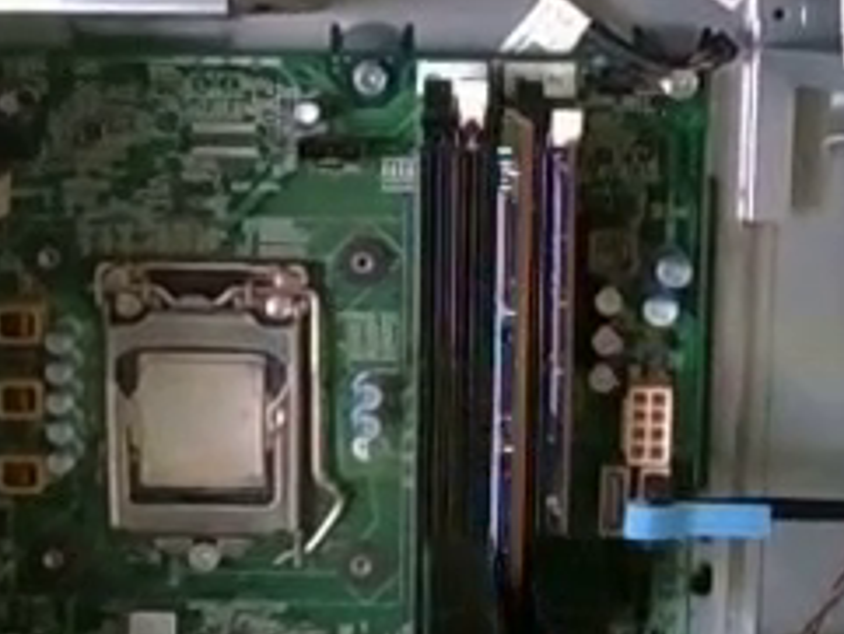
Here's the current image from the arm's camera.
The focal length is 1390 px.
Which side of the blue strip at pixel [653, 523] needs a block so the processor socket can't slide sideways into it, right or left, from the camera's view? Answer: left
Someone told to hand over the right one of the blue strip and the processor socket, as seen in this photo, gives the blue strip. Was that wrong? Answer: no
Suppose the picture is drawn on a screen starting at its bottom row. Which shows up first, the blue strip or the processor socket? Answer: the blue strip
